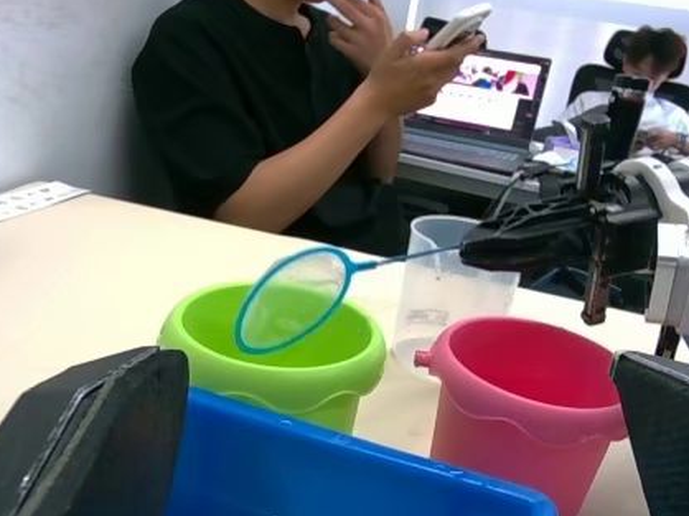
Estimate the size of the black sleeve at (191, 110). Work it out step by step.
Real size ≈ 25.2 cm
Endpoints: (155, 27), (230, 196)
Apparent size = √((230 − 155)² + (196 − 27)²) = 185 px
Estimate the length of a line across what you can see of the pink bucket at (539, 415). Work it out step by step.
Real size ≈ 10.5 cm
Endpoints: (428, 351), (605, 453)
Apparent size = √((605 − 428)² + (453 − 351)²) = 204 px
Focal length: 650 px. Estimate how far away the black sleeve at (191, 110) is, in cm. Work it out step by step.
Distance = focal length × real size ÷ apparent size = 650 × 25.2 ÷ 185 = 88.5 cm
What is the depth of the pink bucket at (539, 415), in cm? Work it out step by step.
Distance = focal length × real size ÷ apparent size = 650 × 10.5 ÷ 204 = 33.5 cm
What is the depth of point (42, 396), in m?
0.072
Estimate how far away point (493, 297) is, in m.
0.481
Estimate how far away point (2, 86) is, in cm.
75.0
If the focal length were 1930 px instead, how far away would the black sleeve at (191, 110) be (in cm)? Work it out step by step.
Distance = focal length × real size ÷ apparent size = 1930 × 25.2 ÷ 185 = 262.9 cm
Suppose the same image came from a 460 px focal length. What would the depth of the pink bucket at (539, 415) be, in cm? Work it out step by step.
Distance = focal length × real size ÷ apparent size = 460 × 10.5 ÷ 204 = 23.7 cm
